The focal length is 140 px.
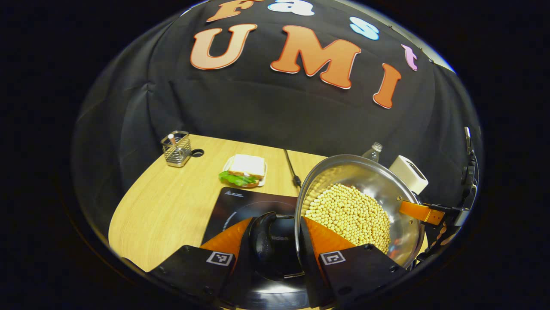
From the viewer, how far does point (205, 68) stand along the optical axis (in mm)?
454

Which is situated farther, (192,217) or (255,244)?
(192,217)

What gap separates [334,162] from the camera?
0.21 m

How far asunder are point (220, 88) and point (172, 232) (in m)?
0.65

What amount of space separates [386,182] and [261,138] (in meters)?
0.60

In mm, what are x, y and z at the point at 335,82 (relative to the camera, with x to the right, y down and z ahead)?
(271, -372, 483)

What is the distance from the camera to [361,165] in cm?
23.2

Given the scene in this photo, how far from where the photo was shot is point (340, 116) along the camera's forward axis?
0.59m

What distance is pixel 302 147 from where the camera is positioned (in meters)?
0.73

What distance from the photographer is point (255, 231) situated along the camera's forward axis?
107 millimetres

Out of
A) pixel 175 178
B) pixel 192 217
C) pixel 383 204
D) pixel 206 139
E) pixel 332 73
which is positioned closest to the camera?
pixel 383 204

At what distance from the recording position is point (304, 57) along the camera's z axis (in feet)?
1.40

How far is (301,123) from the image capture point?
641mm

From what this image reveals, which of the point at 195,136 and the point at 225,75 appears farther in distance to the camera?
the point at 195,136

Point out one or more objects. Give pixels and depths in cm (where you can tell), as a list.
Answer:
- induction cooktop [249,204]
- desk [172,206]: 27.7 cm
- sandwich [242,170]
- soybeans [348,213]: 19.1 cm
- black side handle [268,240]

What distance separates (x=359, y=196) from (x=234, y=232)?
23.7cm

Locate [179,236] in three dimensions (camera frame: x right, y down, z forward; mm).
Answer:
(-225, 216, 209)

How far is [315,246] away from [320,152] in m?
0.71
